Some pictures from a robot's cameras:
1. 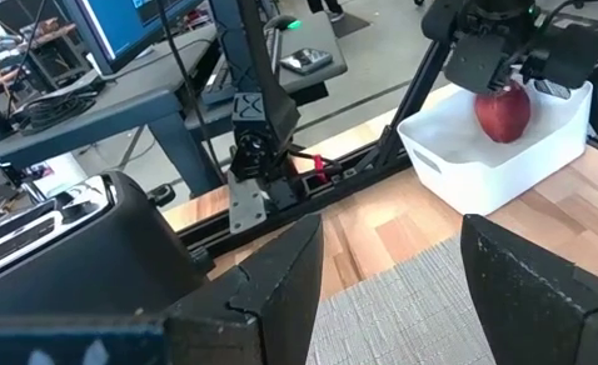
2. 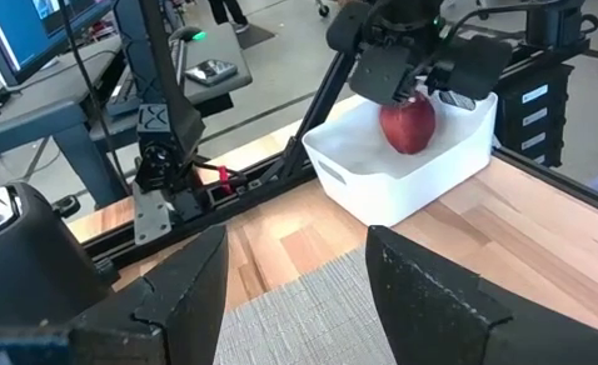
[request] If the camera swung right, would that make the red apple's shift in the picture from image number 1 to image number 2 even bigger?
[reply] Yes
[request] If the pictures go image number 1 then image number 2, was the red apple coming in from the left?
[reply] No
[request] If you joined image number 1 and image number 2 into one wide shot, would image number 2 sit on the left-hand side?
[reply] No
